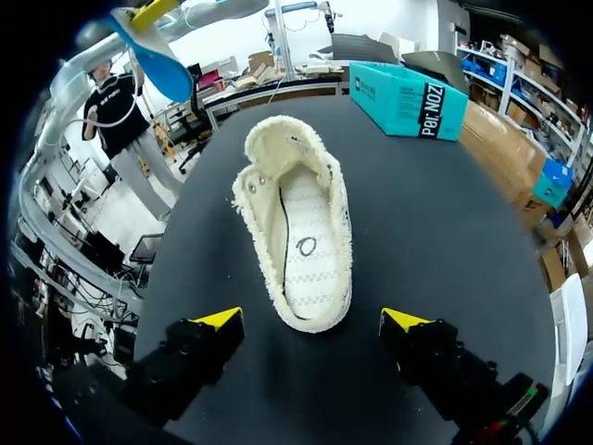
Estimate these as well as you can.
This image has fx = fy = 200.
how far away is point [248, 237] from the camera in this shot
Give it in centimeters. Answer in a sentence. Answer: The depth of point [248, 237] is 25 cm.
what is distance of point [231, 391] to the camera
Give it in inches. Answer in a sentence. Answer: Point [231, 391] is at a depth of 6 in.
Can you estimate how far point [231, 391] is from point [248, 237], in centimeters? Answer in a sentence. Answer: The actual distance between point [248, 237] and point [231, 391] is close to 19 cm.
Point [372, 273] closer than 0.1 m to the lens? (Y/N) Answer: N.
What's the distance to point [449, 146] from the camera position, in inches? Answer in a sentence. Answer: Seen from the camera, point [449, 146] lies at a depth of 14 in.
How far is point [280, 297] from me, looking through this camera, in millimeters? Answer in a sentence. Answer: In camera coordinates, point [280, 297] has a depth of 157 mm.
